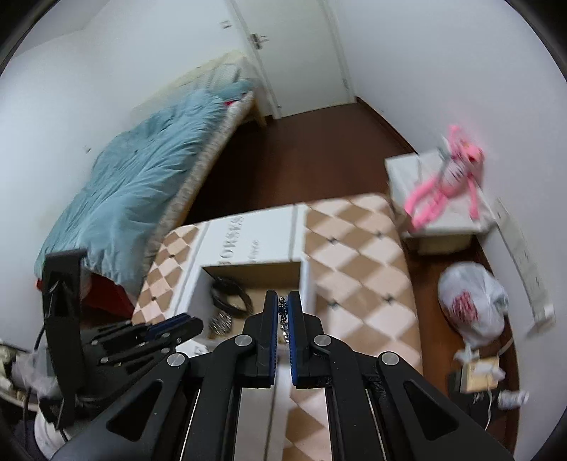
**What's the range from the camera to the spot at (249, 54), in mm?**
about 1536 millimetres

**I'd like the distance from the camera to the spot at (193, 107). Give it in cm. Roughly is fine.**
about 121 centimetres

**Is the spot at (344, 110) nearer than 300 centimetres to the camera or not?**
yes

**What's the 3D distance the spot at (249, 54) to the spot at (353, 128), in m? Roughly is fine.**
about 1.28 metres

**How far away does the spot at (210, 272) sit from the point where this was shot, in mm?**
about 347 millimetres

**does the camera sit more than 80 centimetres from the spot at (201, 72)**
yes

